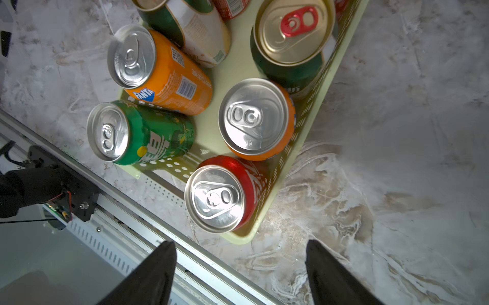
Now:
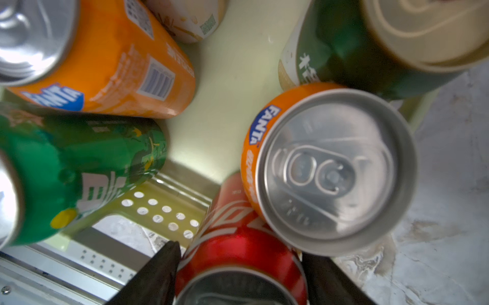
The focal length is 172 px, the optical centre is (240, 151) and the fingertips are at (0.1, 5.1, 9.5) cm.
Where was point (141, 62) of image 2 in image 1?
[177, 78]
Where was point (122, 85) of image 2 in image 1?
[169, 88]
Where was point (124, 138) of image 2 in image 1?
[169, 121]
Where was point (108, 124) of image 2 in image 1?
[162, 113]
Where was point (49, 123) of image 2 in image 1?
[139, 107]
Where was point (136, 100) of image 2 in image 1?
[175, 97]
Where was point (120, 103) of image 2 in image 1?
[168, 98]
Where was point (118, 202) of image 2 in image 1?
[165, 164]
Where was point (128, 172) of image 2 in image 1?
[170, 140]
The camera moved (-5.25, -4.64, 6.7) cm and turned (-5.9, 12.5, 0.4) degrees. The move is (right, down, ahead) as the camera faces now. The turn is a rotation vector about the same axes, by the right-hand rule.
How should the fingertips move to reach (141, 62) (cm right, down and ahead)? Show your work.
Same point in image 1: (177, 78)
Lens distortion: small
With the camera's turn undone = (177, 78) rotated by (5.9, -12.5, -0.4) degrees = (124, 46)
Parallax in x = 124 - 141 = -17 px
Pixels from centre = 124 - 240 = -116 px
Depth = (focal length × move right - pixels from centre × move ahead) / parallax = (172 × (-5.25) - (-116) × 6.7) / (-17) = (-903 - (-777.2)) / (-17) = -125.8 / (-17) = 7.4 cm
Right of the camera ≈ -4.3 cm
Down from the camera ≈ -3.6 cm
From the fingertips = (right, down, depth) - fingertips = (-4.3, -3.6, 7.4) - (0.1, 5.1, 9.5) = (-4.4, -8.7, -2.1) cm
Would closing now pinch that exact spot? no
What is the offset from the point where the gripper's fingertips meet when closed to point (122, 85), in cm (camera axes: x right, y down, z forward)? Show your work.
Same point in image 1: (169, 88)
Lens distortion: small, but non-square pixels can throw off triangulation
Estimated depth ≈ 7.7 cm
Right of the camera ≈ -5.3 cm
Down from the camera ≈ -2.8 cm
From the fingertips = (right, down, depth) - fingertips = (-5.3, -2.8, 7.7) - (0.1, 5.1, 9.5) = (-5.4, -7.9, -1.8) cm
Would closing now pinch that exact spot? no
